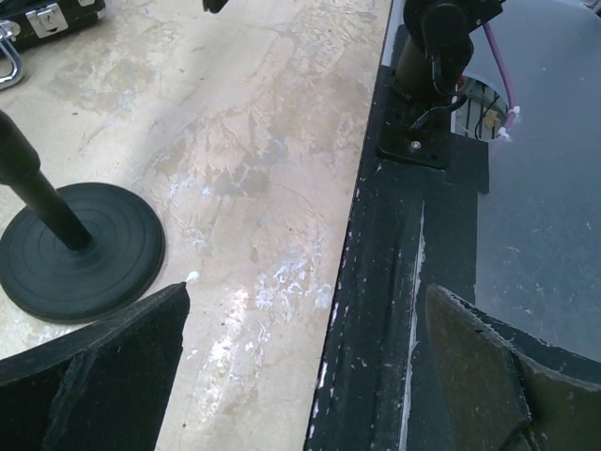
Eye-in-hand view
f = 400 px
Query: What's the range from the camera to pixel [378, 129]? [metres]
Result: The camera is 0.397 m from pixel [378, 129].
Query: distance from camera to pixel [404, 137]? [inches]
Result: Somewhere near 15.2 in.
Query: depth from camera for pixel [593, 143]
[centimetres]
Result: Approximately 41.8 cm.
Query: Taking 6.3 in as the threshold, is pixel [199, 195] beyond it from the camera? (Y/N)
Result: Y
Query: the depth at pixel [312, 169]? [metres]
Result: That's 0.371 m.
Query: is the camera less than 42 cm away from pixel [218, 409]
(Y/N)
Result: Y
